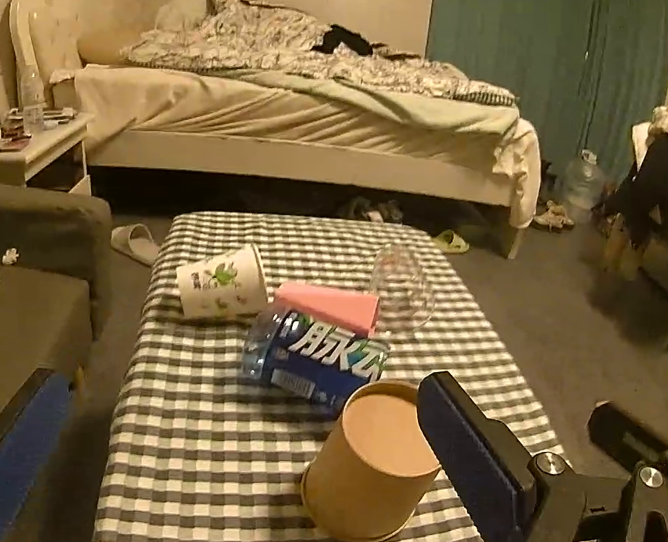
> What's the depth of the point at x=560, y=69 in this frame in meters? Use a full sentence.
The camera's distance to the point at x=560, y=69 comes out to 2.85 meters.
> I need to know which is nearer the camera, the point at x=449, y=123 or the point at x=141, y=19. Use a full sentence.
In this photo, of the point at x=449, y=123 and the point at x=141, y=19, the one closer to the camera is the point at x=449, y=123.
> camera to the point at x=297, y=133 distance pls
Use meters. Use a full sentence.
Looking through the camera, the point at x=297, y=133 is about 1.42 meters away.
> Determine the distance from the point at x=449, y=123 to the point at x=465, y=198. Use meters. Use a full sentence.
The real-world distance between the point at x=449, y=123 and the point at x=465, y=198 is approximately 0.32 meters.
